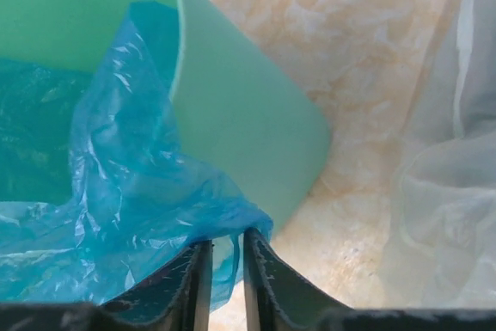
Prompt: Which side of the frame, right or left, holds the blue trash bag @ <21, 236>?
Response: Left

Prompt: Is the horizontal gap from the mint-green plastic trash bin @ <18, 15> to the left edge bigger than half the image width?
Response: No

Prompt: If the hand sits mid-frame, which side of it, right or left, has less room to spare because of the blue trash bag @ <21, 236>?
Response: Left

